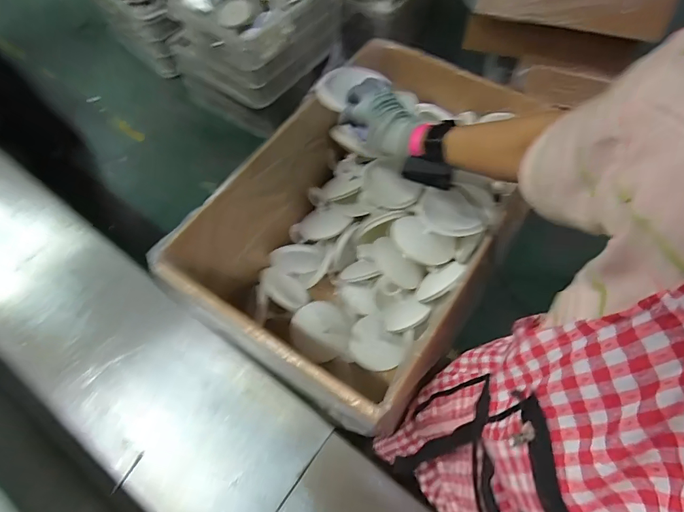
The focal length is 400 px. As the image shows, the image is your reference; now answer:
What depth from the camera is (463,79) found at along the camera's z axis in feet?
2.511

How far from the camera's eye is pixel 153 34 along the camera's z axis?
1.641 m

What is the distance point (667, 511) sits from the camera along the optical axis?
0.657ft

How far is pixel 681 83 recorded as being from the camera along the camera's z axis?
19.1 centimetres

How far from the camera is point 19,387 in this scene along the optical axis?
63.3 centimetres

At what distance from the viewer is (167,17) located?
5.096 feet

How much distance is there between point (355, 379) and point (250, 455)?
0.920ft

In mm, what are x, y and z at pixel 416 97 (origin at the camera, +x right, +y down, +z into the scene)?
(158, -337, 848)

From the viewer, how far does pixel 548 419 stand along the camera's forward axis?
0.266 meters

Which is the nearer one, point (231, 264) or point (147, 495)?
point (147, 495)

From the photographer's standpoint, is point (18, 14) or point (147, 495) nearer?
point (147, 495)

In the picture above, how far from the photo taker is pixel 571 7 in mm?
1286

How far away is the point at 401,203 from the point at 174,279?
471 millimetres

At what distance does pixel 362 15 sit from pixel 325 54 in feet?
1.277

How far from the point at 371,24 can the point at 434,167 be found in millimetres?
1573

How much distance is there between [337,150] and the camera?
86.7 cm

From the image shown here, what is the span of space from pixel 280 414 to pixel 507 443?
0.417 metres

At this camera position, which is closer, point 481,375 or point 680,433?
point 680,433

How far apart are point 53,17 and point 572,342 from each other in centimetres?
233.1

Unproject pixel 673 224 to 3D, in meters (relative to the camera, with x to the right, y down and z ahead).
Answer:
(0.158, -0.015, 0.189)

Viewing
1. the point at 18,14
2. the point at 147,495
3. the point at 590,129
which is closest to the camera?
the point at 590,129

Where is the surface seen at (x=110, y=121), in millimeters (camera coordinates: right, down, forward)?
(-948, -552, 1631)

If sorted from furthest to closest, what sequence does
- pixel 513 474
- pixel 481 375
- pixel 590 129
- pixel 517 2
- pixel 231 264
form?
pixel 517 2
pixel 231 264
pixel 481 375
pixel 513 474
pixel 590 129
